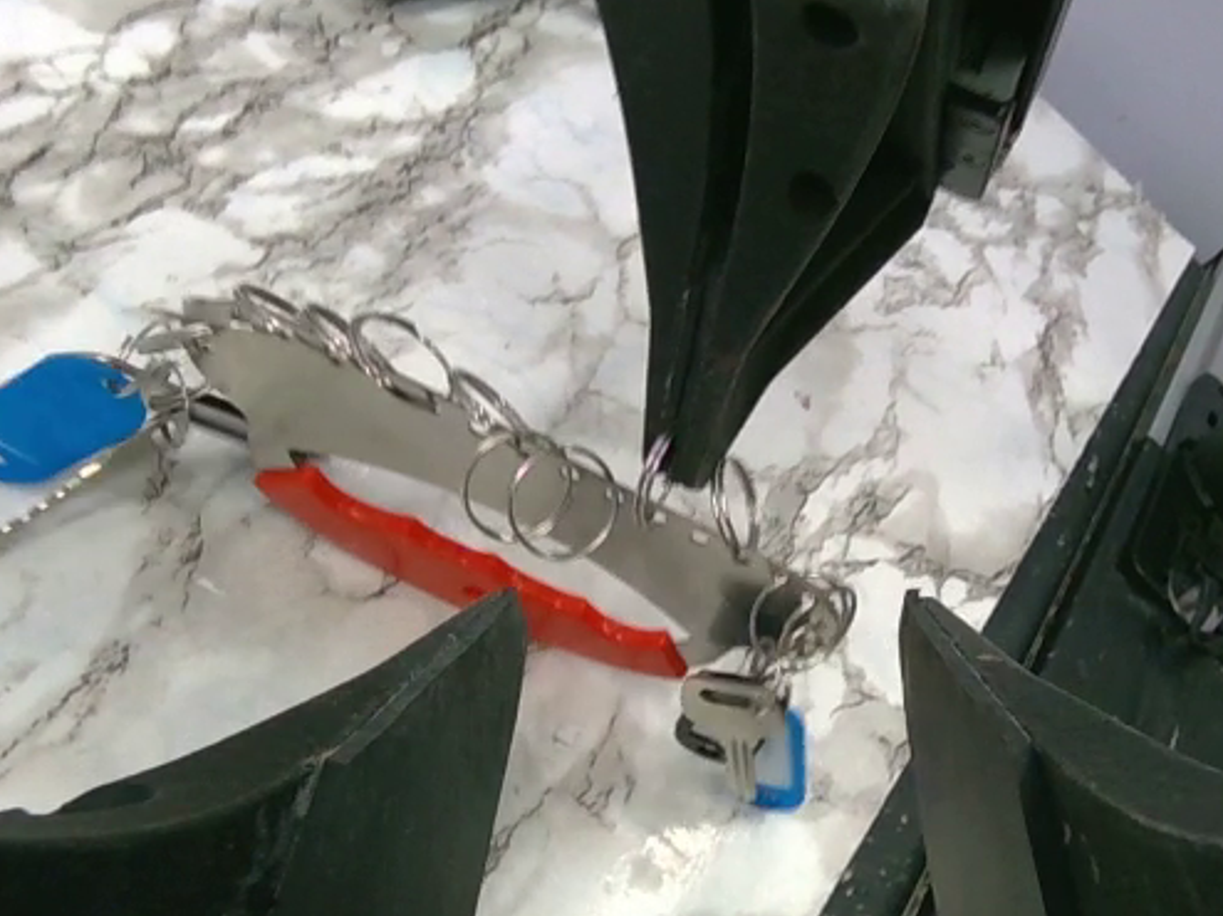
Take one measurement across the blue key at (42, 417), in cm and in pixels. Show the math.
True size ≈ 2.3 cm
Opposite edges: (19, 373), (69, 468)
Size in pixels = √((69 - 19)² + (468 - 373)²) = 107 px
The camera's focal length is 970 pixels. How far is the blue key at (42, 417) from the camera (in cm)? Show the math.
Distance from the camera = focal length · true size / size in pixels = 970 · 2.3 / 107 = 20.9 cm
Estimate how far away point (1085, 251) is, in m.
0.574
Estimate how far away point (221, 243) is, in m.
0.279
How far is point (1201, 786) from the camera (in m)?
0.079
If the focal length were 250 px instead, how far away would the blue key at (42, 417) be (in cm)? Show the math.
Distance from the camera = focal length · true size / size in pixels = 250 · 2.3 / 107 = 5.4 cm
